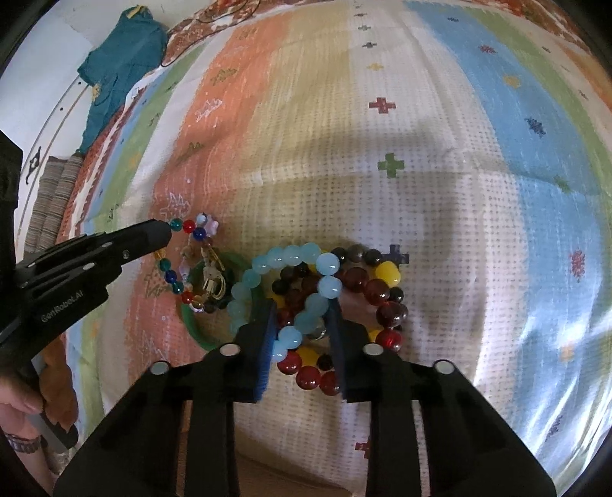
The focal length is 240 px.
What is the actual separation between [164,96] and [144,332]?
1.264ft

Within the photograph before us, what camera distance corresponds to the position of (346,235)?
13.4 cm

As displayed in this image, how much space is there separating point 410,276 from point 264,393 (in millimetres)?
114

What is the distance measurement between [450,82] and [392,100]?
6.4cm

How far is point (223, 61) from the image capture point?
0.834 ft

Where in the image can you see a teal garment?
(118,57)

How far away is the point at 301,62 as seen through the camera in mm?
195

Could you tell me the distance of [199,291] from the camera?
15.8cm

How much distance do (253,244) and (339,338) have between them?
94 mm

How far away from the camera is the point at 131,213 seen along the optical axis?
22.3cm

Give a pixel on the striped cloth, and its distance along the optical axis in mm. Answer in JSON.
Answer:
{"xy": [420, 114], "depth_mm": 135}

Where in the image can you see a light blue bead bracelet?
(290,260)

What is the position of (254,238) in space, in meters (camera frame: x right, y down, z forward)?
(-0.035, -0.008, 0.158)

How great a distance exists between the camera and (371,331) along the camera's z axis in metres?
0.117

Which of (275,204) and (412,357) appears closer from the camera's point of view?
(412,357)

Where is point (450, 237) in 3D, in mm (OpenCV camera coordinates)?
(80, -7, 112)

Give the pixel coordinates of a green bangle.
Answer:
(195,328)

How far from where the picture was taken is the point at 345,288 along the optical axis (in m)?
0.126

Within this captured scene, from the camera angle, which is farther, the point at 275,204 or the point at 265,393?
the point at 275,204

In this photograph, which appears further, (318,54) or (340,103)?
(318,54)

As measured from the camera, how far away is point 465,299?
0.102 meters
